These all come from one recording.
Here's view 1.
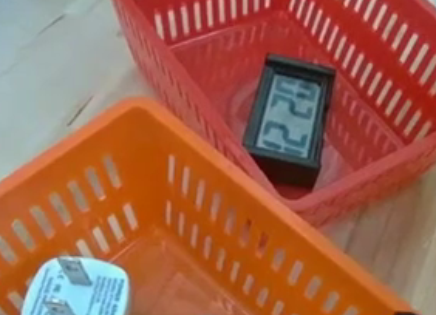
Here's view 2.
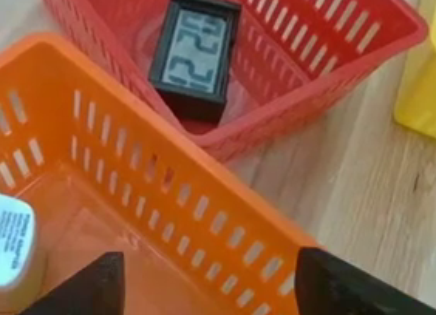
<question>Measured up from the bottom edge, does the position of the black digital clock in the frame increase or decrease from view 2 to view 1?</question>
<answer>decrease</answer>
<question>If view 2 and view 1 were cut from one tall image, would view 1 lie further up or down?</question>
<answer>up</answer>
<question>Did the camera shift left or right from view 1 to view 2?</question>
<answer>right</answer>
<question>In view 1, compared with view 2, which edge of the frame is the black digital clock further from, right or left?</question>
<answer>left</answer>
